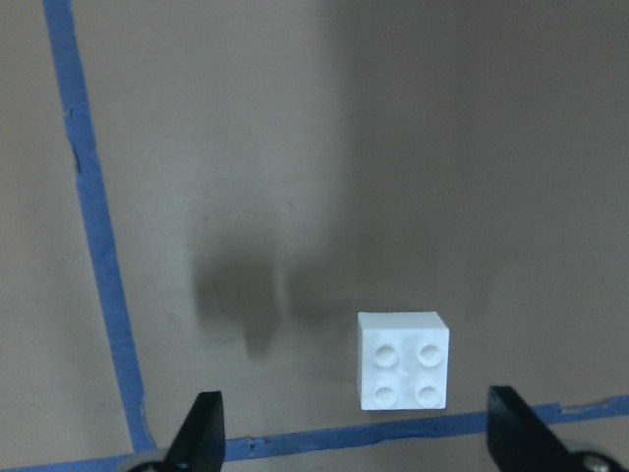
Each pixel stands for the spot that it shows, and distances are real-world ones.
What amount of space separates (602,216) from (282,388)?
14.6 cm

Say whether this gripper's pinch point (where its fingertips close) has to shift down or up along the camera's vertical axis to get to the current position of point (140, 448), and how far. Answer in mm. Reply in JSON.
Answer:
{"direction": "down", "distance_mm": 32}

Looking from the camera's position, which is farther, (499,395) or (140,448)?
(140,448)

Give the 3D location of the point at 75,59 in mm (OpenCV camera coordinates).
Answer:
(-88, -65, 165)

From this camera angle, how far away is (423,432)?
19.5 centimetres

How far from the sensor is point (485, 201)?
6.96 inches

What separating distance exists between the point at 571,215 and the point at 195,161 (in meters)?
0.147

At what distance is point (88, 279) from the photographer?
0.591 feet

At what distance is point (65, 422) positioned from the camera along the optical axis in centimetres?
19.1

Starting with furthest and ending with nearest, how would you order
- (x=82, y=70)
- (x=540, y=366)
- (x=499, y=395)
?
(x=540, y=366) → (x=82, y=70) → (x=499, y=395)

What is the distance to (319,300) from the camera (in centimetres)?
18.3

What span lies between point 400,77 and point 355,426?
14.2 centimetres

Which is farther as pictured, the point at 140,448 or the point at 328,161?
the point at 140,448

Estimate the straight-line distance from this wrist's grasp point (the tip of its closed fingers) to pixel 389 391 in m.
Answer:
0.017

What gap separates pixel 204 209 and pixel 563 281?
0.146 meters

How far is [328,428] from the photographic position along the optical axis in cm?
19.4

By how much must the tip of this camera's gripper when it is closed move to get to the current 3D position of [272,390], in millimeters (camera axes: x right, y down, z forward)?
(-31, 6, 30)

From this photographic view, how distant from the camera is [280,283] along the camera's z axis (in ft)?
0.597

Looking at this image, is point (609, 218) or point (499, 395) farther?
point (609, 218)

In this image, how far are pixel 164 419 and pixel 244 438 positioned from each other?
0.034m

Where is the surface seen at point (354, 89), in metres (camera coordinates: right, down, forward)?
(0.014, -0.055, 0.169)

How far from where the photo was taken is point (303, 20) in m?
0.164

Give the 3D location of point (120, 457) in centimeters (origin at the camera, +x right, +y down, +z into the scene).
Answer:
(-8.4, 9.4, 19.5)

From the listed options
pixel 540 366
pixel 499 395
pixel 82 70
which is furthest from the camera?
pixel 540 366

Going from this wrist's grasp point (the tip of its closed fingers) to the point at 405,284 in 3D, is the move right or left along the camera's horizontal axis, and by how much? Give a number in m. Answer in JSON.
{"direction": "right", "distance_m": 0.023}

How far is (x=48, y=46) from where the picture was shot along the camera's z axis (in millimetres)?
164

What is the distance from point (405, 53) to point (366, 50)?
0.047 feet
